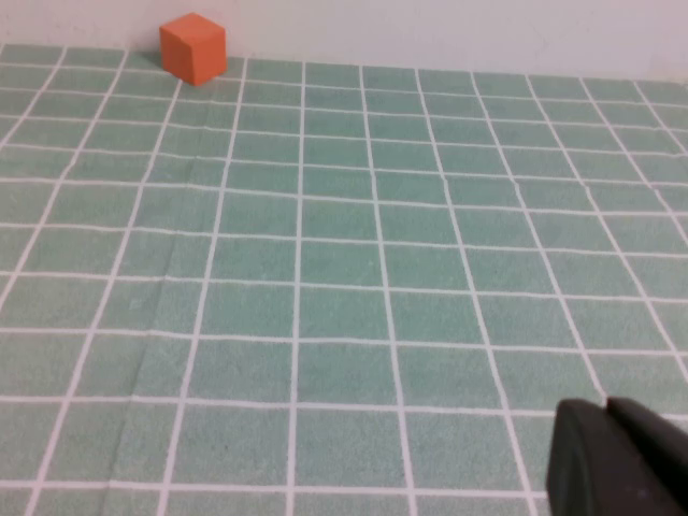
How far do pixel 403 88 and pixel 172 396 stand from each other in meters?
0.355

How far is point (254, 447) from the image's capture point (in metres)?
0.273

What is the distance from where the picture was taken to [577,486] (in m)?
0.095

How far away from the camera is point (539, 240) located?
1.341 ft

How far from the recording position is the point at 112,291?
1.090 ft

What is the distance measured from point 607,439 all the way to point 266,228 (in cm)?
30.5

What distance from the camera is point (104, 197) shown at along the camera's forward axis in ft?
1.284

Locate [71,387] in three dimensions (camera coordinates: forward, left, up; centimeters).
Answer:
(28.6, 11.5, -5.3)

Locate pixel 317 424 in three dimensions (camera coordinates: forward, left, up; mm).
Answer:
(285, 8, -70)

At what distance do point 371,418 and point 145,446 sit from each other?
0.317ft

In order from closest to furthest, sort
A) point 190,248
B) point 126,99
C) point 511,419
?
point 511,419, point 190,248, point 126,99

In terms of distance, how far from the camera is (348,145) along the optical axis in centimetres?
47.0

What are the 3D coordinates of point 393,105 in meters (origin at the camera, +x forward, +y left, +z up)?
(0.524, -0.047, 0.129)

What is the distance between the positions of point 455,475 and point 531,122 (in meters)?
0.340

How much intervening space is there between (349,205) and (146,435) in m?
0.200

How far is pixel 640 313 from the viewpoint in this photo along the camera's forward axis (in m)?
0.366

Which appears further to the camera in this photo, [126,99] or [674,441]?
[126,99]

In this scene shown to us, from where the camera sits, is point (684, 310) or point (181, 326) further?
point (684, 310)

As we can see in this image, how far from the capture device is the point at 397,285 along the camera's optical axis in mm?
362

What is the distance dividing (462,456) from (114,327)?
173 millimetres

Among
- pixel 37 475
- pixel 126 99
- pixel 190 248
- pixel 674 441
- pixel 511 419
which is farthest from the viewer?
pixel 126 99

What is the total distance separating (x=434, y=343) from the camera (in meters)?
0.331

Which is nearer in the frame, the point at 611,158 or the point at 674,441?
the point at 674,441
